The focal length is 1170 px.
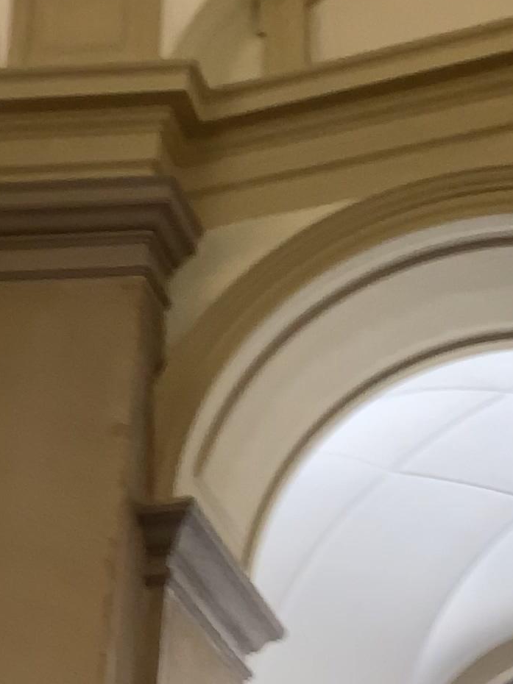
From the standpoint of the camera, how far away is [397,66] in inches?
149

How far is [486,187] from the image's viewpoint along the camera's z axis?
11.5ft

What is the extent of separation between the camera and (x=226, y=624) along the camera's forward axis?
11.2 ft

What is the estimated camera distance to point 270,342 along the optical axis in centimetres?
360

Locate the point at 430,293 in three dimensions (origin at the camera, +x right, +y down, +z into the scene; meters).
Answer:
(0.55, -0.16, 3.71)

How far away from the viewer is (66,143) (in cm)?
383

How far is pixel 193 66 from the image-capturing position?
4114 millimetres

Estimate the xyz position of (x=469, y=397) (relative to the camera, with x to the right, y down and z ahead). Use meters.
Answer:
(0.85, 0.22, 4.68)

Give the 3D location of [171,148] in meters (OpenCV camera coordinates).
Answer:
(-0.28, -0.64, 3.91)

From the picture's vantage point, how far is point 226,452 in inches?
143

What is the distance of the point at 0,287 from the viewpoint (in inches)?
138

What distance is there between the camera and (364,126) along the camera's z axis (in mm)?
3773
